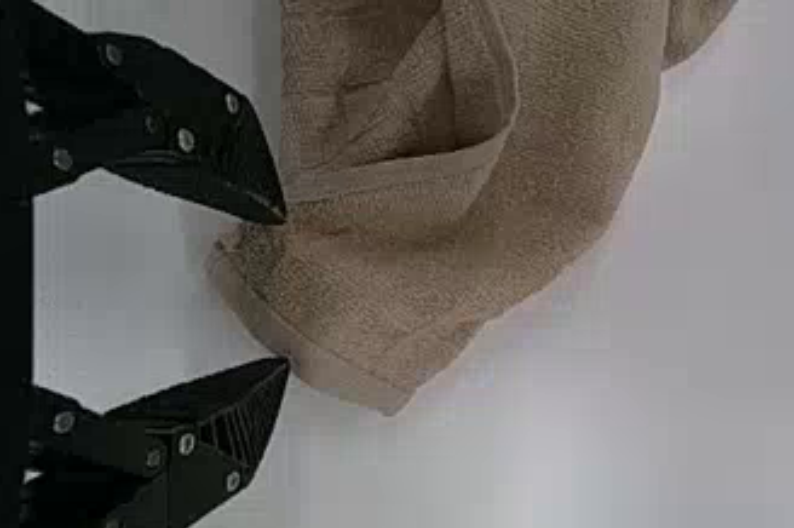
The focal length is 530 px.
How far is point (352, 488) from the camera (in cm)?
23.8
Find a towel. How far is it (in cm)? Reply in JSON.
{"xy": [470, 105], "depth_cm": 20.2}
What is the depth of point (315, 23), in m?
0.208
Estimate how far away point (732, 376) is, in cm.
34.7
